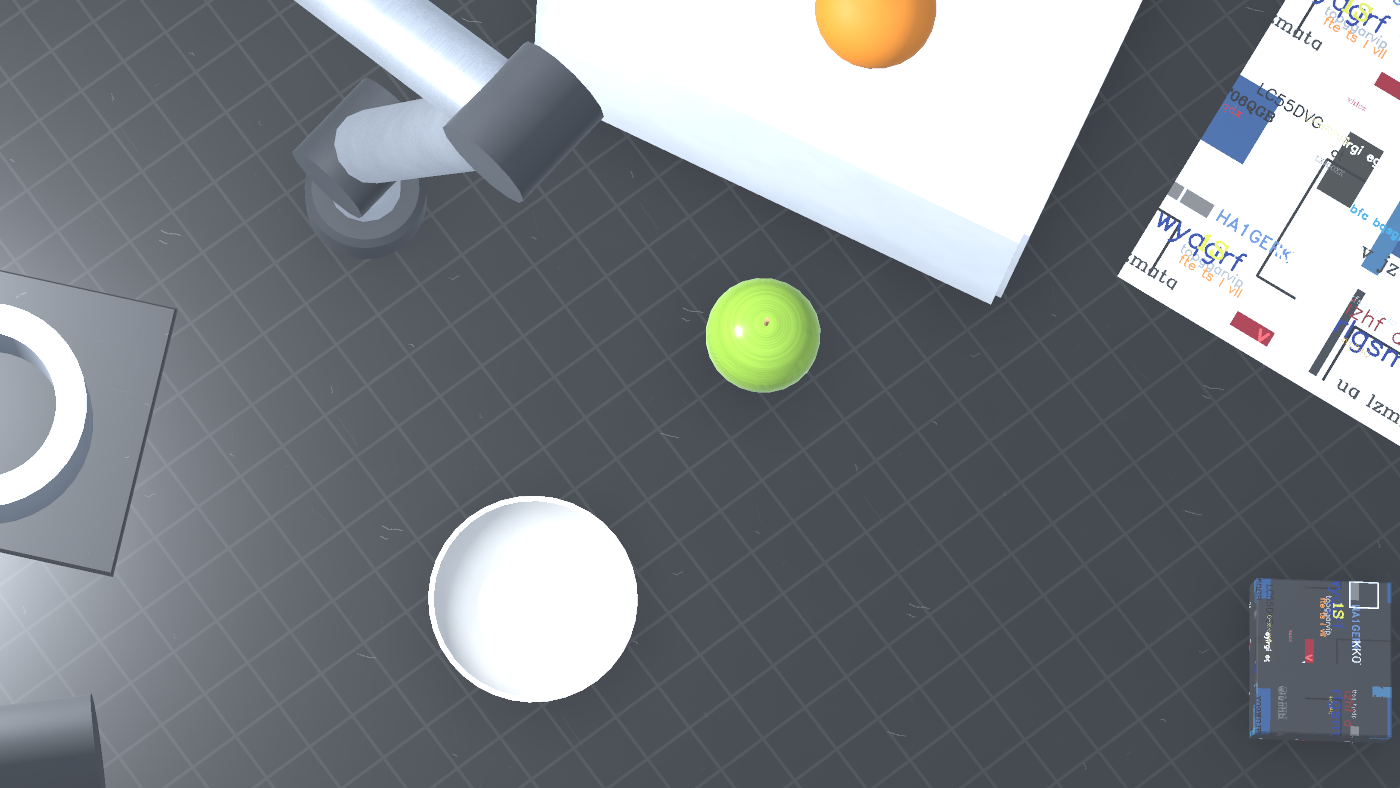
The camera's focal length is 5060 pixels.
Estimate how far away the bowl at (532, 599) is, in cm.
284.6
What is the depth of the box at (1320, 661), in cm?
287.8
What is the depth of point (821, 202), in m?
2.88
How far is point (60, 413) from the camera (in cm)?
258.0
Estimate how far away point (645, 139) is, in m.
2.93
